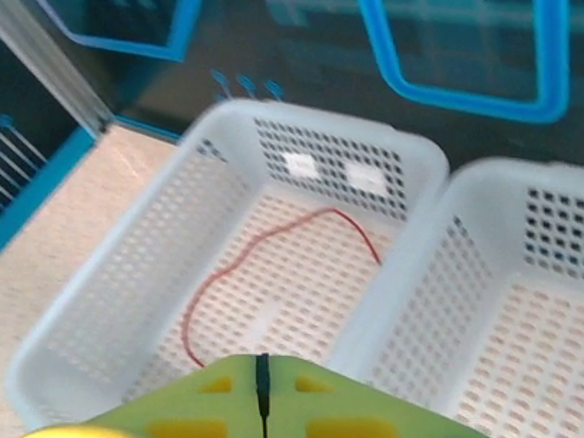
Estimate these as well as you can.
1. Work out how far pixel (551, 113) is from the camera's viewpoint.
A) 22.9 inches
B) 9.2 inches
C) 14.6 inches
C
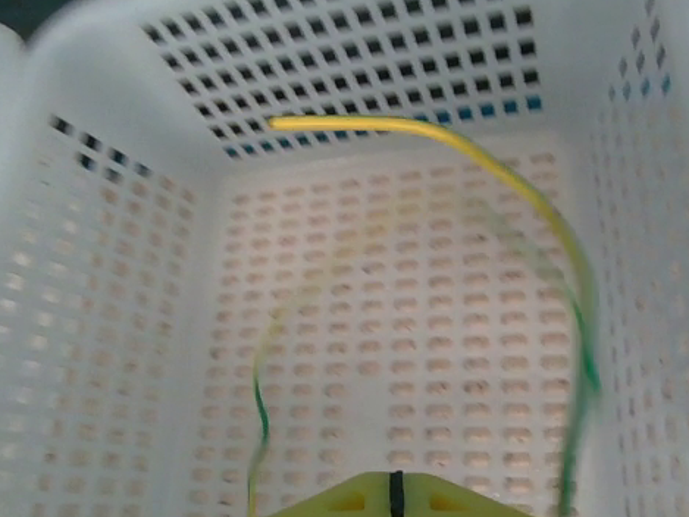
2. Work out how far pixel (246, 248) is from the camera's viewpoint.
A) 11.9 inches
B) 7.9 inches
A
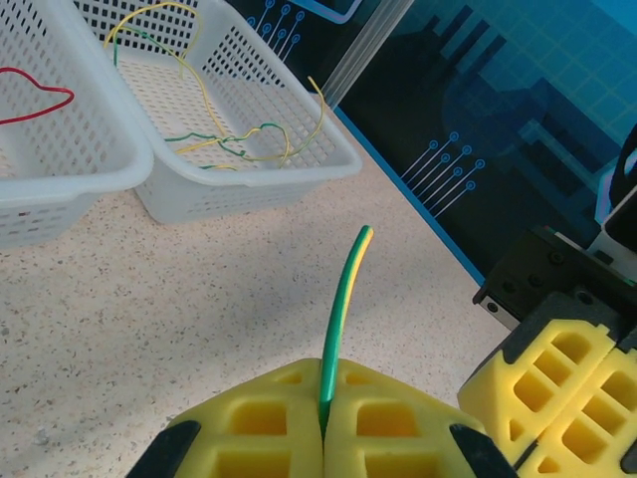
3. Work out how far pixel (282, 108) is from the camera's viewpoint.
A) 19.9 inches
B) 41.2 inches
A
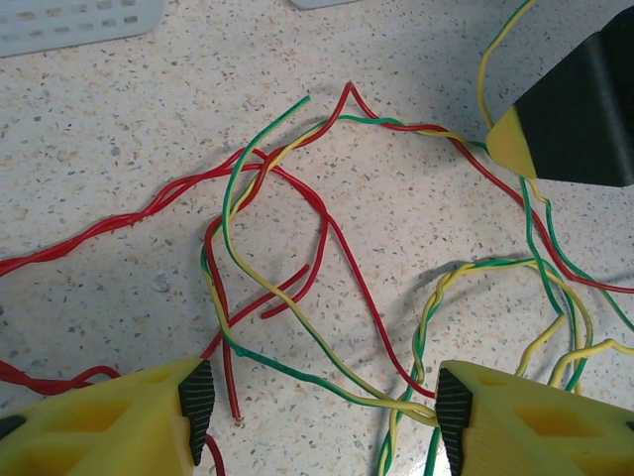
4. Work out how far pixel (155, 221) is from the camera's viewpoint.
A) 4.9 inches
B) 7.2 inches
B
